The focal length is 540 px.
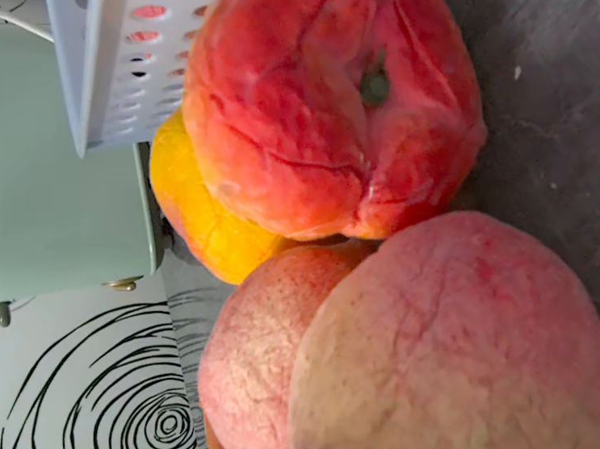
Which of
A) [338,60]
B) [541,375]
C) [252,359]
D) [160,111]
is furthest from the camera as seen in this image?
[160,111]

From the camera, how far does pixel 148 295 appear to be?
0.782 meters

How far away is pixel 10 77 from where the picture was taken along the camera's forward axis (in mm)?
536

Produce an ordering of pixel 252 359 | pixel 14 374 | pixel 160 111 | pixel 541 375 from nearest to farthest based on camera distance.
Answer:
1. pixel 541 375
2. pixel 252 359
3. pixel 160 111
4. pixel 14 374

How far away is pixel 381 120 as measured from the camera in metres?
0.122

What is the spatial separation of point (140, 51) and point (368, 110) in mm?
89

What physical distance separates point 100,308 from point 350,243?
66.6cm

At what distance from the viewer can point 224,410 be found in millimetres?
150

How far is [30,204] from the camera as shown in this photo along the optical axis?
0.553 metres

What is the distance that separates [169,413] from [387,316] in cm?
72.4

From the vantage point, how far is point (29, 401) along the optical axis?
73.1 centimetres

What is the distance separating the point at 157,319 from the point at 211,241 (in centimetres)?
61.8

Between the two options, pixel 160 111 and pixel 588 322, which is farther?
pixel 160 111

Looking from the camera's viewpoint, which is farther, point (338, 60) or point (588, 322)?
point (338, 60)

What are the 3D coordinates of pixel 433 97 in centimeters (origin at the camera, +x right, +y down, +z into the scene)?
(3.0, -2.7, 11.9)

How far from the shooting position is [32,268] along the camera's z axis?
1.853ft

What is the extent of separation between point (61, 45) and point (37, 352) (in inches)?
21.41

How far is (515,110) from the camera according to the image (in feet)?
0.424

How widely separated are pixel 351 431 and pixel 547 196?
0.232ft

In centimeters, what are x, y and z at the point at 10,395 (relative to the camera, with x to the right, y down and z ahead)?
(-31.0, 18.1, 72.8)

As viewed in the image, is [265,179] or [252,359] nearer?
[265,179]

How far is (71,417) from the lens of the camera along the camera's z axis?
0.741 metres

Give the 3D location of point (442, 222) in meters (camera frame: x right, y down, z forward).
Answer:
(0.030, 0.000, 0.109)
